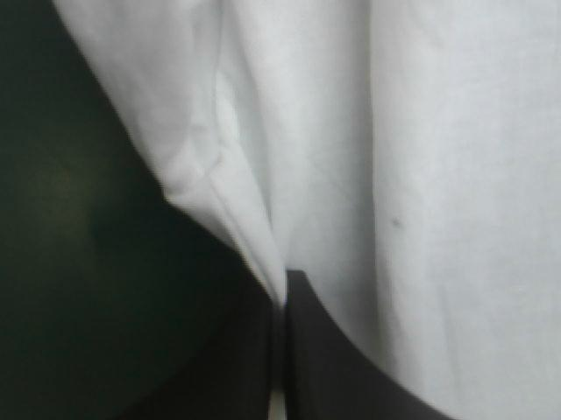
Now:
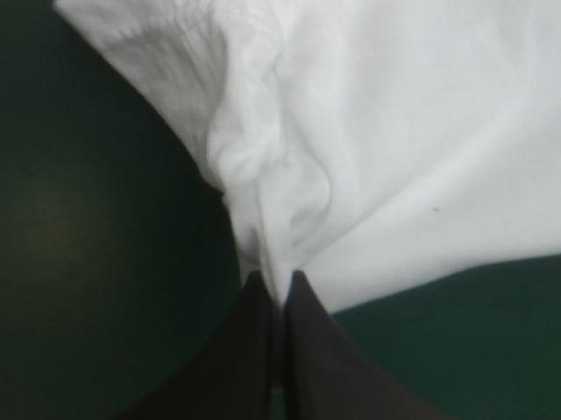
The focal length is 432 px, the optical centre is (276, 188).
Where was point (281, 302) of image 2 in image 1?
on the gripper
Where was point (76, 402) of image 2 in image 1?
out of view
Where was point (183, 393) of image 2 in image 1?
on the gripper
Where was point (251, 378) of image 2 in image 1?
on the gripper
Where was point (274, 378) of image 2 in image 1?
on the gripper
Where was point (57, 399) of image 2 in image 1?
out of view
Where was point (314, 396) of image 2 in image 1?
on the gripper
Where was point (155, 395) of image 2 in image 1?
on the gripper
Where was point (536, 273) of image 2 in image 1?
out of view
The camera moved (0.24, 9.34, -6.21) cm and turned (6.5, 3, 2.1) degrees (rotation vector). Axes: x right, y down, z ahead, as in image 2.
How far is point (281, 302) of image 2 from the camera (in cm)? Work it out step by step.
Match in image 1: it moves with the camera, so can't triangulate
Depth ~ 10.1 cm
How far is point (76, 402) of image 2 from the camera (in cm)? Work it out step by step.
Match in image 1: out of view, so can't triangulate
Depth ~ 20.3 cm
